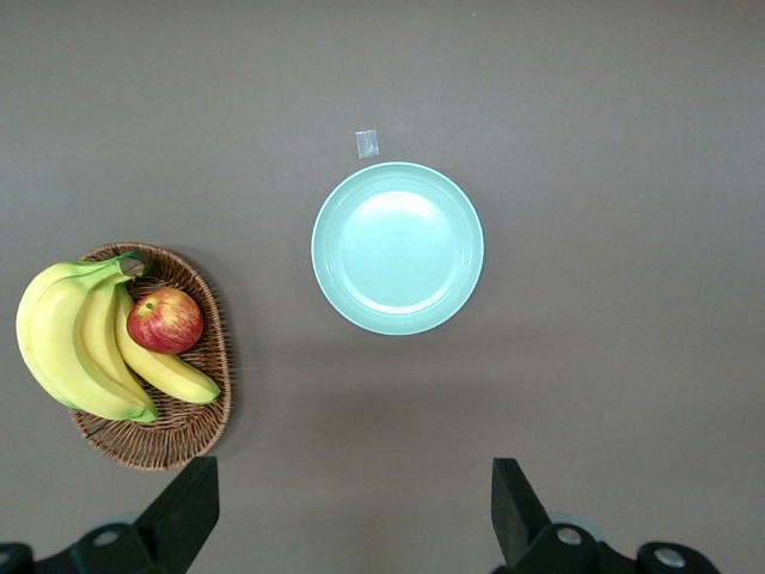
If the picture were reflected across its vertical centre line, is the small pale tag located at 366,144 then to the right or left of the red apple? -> Left
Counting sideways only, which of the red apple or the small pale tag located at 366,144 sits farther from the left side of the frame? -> The small pale tag
